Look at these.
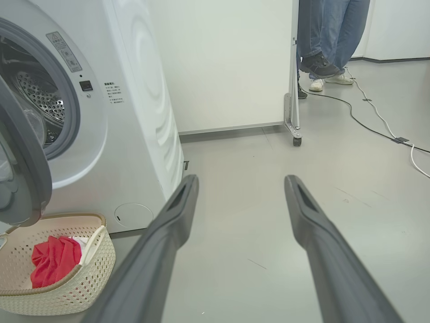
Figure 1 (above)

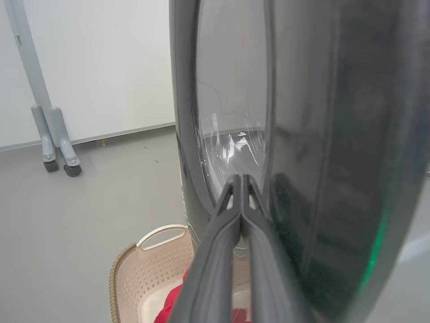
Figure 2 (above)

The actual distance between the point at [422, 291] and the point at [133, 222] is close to 692 millimetres.
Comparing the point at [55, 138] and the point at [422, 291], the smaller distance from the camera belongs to the point at [422, 291].
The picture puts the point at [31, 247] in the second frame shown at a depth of 601 millimetres.
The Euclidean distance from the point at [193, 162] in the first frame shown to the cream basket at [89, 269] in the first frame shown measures 656 millimetres.
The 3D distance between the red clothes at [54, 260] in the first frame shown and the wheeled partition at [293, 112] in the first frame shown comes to 1104 millimetres.
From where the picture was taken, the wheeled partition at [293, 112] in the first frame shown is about 1124 millimetres away.
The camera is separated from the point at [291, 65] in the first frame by 972 millimetres.
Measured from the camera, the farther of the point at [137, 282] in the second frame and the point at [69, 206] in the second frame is the point at [69, 206] in the second frame.
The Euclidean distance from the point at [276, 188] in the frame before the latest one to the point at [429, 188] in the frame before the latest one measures 537 millimetres.
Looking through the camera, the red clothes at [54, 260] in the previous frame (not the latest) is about 530 millimetres away.
